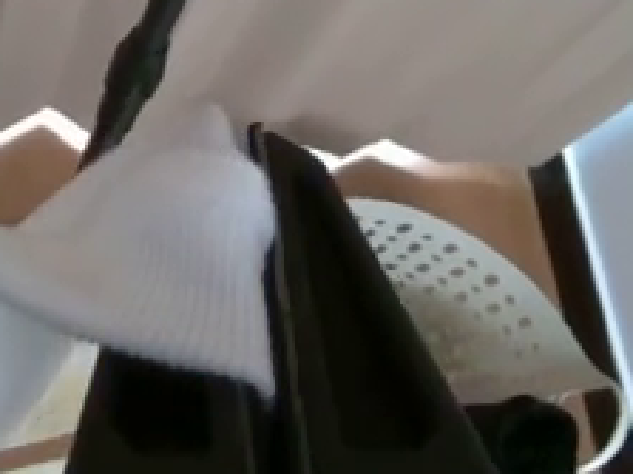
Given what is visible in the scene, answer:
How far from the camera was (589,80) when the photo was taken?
148.3cm

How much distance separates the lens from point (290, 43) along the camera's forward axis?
4.097 feet

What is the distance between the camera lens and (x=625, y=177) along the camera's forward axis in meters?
1.594

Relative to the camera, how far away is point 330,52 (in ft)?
4.205

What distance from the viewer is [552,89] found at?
1.497 metres

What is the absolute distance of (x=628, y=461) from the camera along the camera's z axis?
1.573 metres

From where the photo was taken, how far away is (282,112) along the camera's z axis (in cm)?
142.1

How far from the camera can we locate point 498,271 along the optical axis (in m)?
1.286
